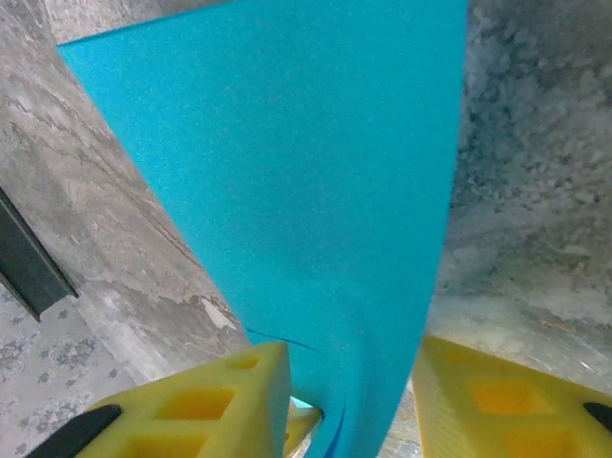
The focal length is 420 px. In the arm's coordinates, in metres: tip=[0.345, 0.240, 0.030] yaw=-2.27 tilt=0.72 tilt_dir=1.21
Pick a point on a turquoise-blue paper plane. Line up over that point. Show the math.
Turquoise-blue paper plane: at (287, 118)
Spot straight below the gripper: (370, 339)
Error right in the image: about -0.018 m
Error up in the image: about 0.052 m
Image right, in the arm's axes = (cos(yaw), sin(yaw)) = (cos(-2.27), sin(-2.27)) = (-0.644, -0.765)
Image up, in the arm's axes = (-sin(yaw), cos(yaw)) = (0.765, -0.644)
Move = error right * image right + error up * image up = -0.018 * (-0.644, -0.765) + 0.052 * (0.765, -0.644) = (0.051, -0.020) m
Goal = tip + move = (0.345, 0.240) + (0.051, -0.020) = (0.396, 0.220) m
Length of the move = sqrt(0.051^2 + (-0.020)^2) = 0.055 m
Lined up already (within 0.02 m)? 0.055 >= 0.02, so no
